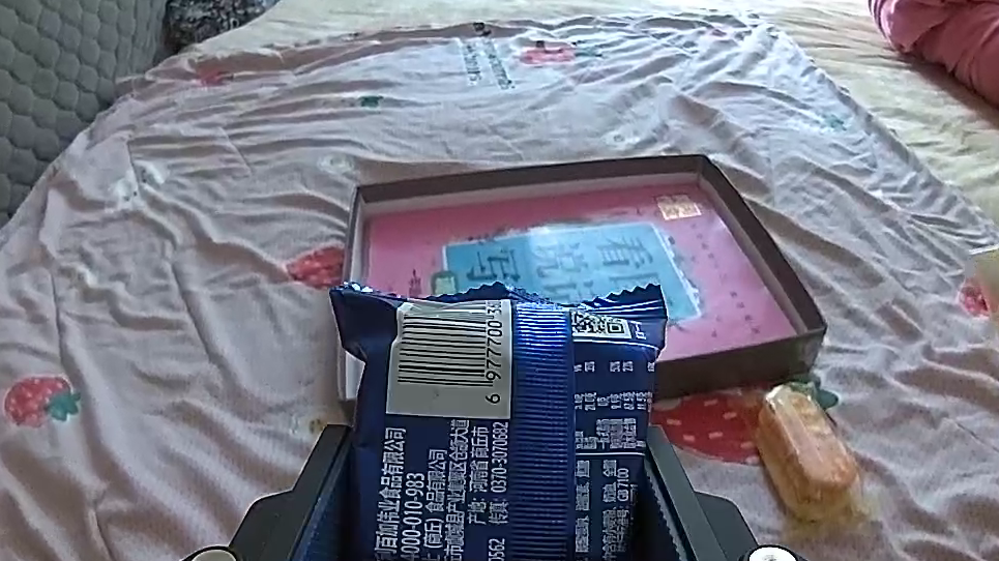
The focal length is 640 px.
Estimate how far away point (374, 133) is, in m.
0.633
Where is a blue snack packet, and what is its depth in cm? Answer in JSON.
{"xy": [500, 417], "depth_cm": 10.9}
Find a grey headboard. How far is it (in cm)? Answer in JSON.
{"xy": [0, 6], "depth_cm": 60.9}
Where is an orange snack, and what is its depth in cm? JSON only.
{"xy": [811, 469], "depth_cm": 28.6}
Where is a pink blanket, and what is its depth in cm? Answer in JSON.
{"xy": [983, 6], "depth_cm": 67.6}
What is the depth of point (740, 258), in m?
0.467
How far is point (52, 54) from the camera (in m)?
0.730
